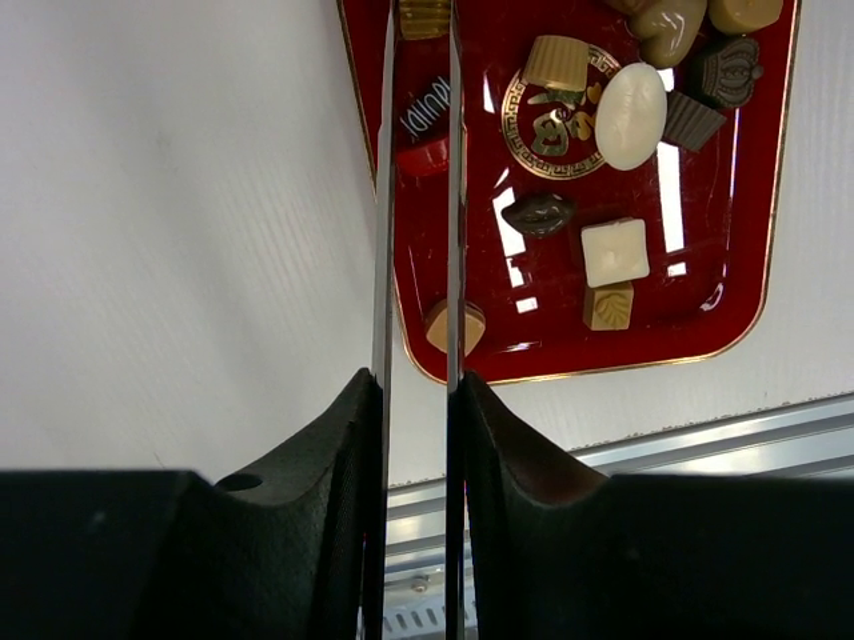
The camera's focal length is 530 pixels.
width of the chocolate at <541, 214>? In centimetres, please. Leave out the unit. 1.8
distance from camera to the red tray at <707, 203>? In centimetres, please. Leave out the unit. 23.6
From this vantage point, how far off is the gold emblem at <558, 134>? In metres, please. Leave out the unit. 0.225
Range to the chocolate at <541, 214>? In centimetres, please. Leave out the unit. 23.1
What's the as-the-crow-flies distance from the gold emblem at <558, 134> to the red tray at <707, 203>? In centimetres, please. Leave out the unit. 7.7
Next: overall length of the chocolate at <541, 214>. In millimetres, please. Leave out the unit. 31
